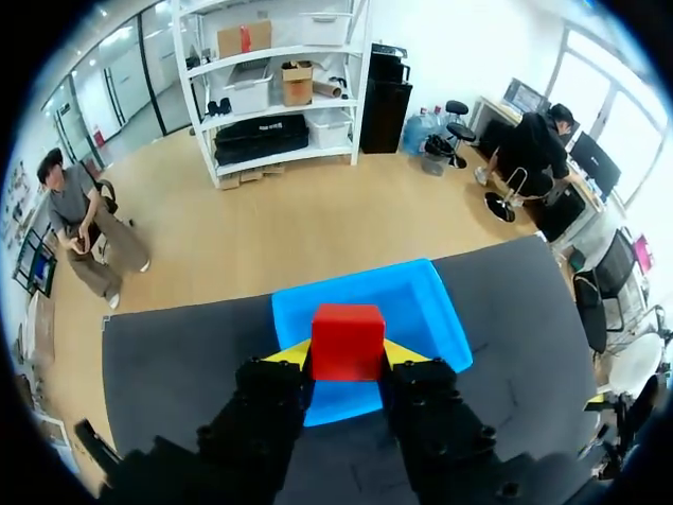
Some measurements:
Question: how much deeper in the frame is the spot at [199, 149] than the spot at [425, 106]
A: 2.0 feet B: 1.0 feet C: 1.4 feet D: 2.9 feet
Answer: B

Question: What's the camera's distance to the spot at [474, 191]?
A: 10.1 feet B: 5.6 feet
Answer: B

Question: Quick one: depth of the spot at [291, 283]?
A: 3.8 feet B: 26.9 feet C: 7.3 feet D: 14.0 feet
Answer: A

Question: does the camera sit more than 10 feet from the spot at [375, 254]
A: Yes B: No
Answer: B

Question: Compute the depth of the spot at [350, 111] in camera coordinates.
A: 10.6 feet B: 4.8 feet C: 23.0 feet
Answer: B

